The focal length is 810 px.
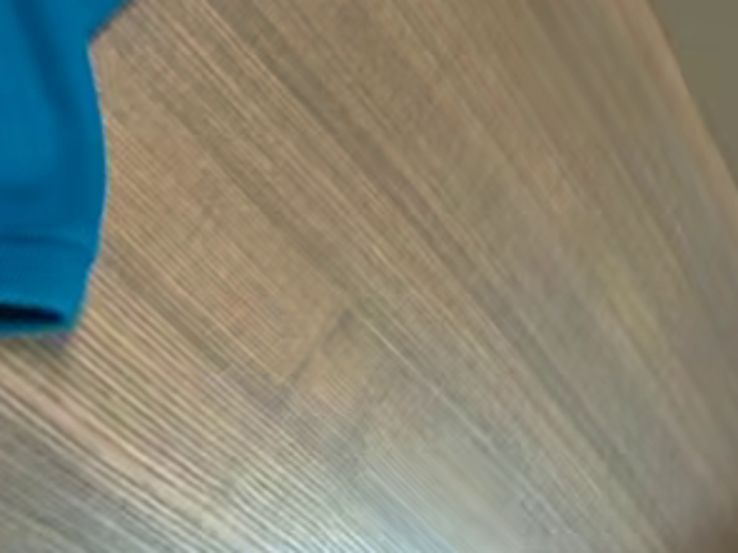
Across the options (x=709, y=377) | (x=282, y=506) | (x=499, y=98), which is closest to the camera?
(x=282, y=506)

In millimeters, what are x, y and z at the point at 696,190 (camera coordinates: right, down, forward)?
(201, -53, 496)

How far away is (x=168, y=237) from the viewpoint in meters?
0.254

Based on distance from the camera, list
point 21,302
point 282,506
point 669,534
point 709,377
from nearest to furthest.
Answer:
1. point 21,302
2. point 282,506
3. point 669,534
4. point 709,377

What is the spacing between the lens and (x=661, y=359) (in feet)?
1.518

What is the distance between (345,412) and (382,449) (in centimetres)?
2.5

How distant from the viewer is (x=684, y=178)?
1.596 feet

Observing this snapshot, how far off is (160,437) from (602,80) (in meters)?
0.299

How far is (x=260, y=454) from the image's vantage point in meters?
0.275

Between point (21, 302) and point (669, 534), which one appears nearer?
point (21, 302)

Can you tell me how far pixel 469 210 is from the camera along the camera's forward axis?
0.352 meters

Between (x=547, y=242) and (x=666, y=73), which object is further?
(x=666, y=73)

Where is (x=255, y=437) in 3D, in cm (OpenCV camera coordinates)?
(-3.8, 5.4, 27.4)

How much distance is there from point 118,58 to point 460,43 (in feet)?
0.529

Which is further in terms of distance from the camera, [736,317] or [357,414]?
[736,317]

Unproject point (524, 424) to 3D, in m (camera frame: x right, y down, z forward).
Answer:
(0.072, 0.069, 0.376)

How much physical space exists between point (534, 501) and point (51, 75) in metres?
0.282

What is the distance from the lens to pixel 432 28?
339 mm

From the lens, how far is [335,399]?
0.298 m

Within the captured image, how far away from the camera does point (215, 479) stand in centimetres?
26.4

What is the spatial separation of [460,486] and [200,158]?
0.583 feet

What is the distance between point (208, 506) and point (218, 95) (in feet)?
0.441

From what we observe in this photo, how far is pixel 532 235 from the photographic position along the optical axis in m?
0.382
